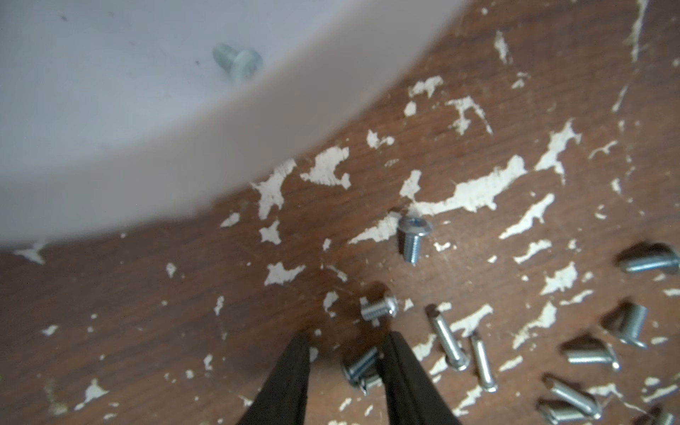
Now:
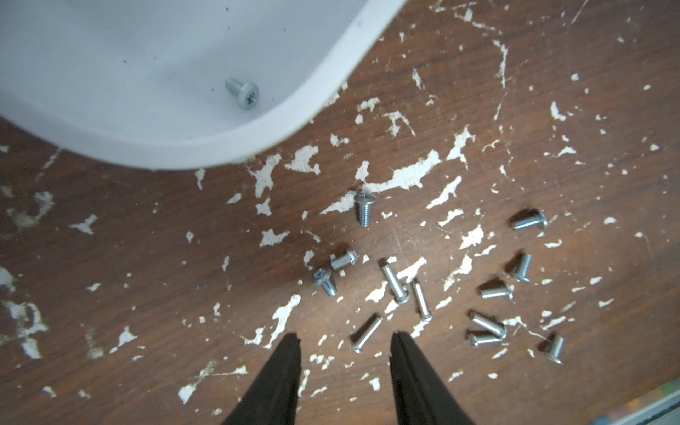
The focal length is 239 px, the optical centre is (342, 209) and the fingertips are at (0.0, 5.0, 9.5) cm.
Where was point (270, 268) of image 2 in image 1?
[278, 313]
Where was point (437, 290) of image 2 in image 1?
[504, 347]
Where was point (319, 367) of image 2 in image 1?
out of view
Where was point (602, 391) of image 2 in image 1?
out of view
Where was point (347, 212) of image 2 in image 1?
[386, 242]
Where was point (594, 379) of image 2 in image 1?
out of view
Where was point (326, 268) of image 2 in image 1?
[354, 316]
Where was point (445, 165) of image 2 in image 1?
[532, 178]
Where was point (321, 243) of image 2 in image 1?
[348, 282]
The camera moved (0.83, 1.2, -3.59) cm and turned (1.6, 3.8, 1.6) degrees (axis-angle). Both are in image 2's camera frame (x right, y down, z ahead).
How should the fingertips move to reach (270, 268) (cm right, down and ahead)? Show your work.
Same point in image 1: (278, 313)
Lens distortion: small
With the camera's turn undone = (278, 313) rotated by (-1.6, -3.8, -1.6) degrees = (263, 325)
Parallax in y = 325 - 268 = 57 px
Pixels from centre = 325 - 209 = 116 px
Depth = (focal length × move down - pixels from centre × move ahead) / parallax = (239 × 1.2 - 116 × (-3.59)) / 57 = (286.8 - (-416.44)) / 57 = 703.24 / 57 = 12.3 cm
Right of the camera ≈ -3.8 cm
Down from the camera ≈ 2.8 cm
From the fingertips = (right, down, depth) - fingertips = (-3.8, 2.8, 12.3) - (0.0, 5.0, 9.5) = (-3.8, -2.2, 2.8) cm
Between the fingers? no
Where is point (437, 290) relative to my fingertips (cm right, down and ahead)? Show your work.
Same point in image 1: (504, 347)
Lens distortion: small
With the camera's turn undone = (504, 347) rotated by (-1.6, -3.8, -1.6) degrees = (488, 346)
Parallax in y = 346 - 290 = 56 px
Pixels from centre = 346 - 209 = 137 px
Depth = (focal length × move down - pixels from centre × move ahead) / parallax = (239 × 1.2 - 137 × (-3.59)) / 56 = (286.8 - (-491.83)) / 56 = 778.63 / 56 = 13.9 cm
Right of the camera ≈ 5.5 cm
Down from the camera ≈ 4.4 cm
From the fingertips = (right, down, depth) - fingertips = (5.5, 4.4, 13.9) - (0.0, 5.0, 9.5) = (5.5, -0.6, 4.4) cm
Between the fingers? no
